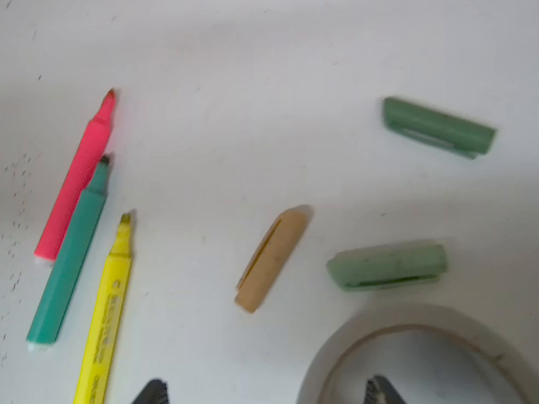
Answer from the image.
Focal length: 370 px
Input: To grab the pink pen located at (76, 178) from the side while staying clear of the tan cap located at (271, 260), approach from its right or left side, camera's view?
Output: left
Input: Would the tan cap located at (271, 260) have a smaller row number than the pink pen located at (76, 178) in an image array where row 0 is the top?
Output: no
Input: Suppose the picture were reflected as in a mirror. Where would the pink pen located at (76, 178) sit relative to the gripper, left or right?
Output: right
